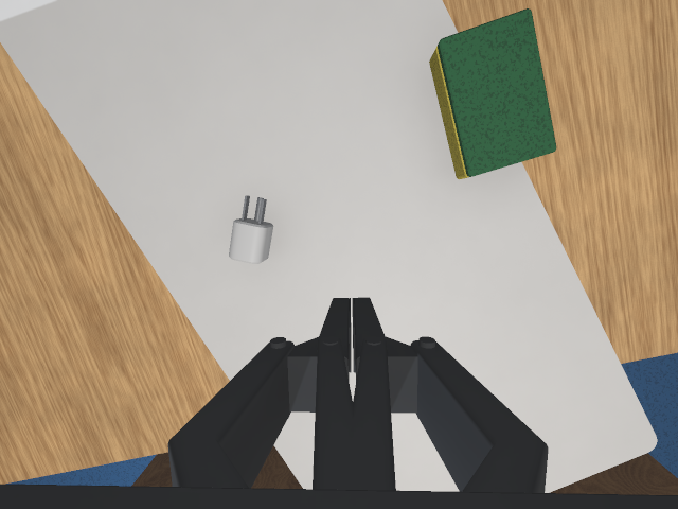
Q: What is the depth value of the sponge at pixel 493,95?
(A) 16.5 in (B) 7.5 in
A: (B)
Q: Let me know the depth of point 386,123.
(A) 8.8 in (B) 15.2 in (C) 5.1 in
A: (A)
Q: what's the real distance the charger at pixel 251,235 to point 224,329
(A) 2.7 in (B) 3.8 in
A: (B)
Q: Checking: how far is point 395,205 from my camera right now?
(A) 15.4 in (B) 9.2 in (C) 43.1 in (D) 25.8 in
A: (B)
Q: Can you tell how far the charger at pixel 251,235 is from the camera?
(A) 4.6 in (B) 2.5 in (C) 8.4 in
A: (C)
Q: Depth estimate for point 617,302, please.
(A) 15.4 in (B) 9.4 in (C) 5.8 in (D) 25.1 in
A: (B)
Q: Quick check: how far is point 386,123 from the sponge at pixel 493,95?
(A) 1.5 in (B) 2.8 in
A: (B)
